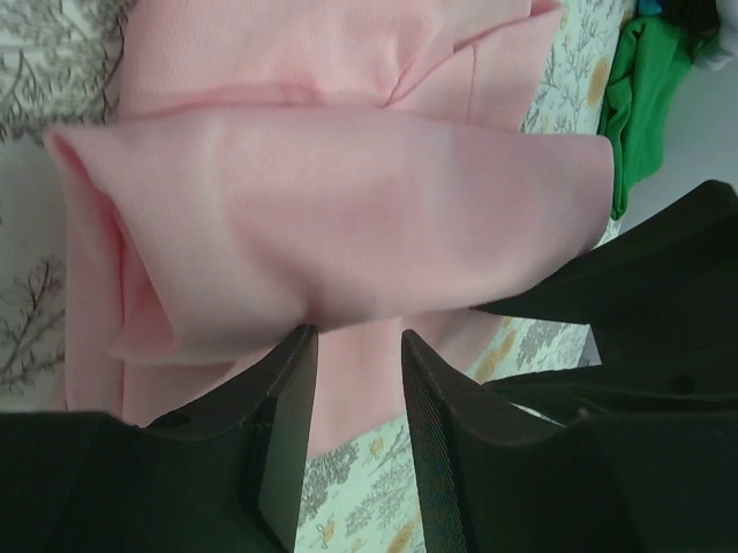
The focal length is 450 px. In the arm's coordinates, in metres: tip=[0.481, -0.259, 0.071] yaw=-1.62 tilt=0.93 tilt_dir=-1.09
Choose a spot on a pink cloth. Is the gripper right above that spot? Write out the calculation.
Pink cloth: pixel (318, 161)
Where the gripper would land: (338, 327)
Gap right in the image ≈ 0.005 m (measured parallel to the ground, though from here the point appears left of the landing spot)
Gap up in the image ≈ 0.052 m
Image right, in the arm's axes = (cos(yaw), sin(yaw)) = (cos(-1.62), sin(-1.62)) = (-0.049, -0.999)
Image up, in the arm's axes = (-sin(yaw), cos(yaw)) = (0.999, -0.049)
Move = gap right × image right + gap up × image up = 0.005 × (-0.049, -0.999) + 0.052 × (0.999, -0.049) = (0.052, -0.008) m
New position = tip + move = (0.481, -0.259) + (0.052, -0.008) = (0.533, -0.267) m
Distance to move = √(0.052² + (-0.008)²) = 0.053 m
Lined up (within 0.02 m)? 0.053 ≥ 0.02, so no
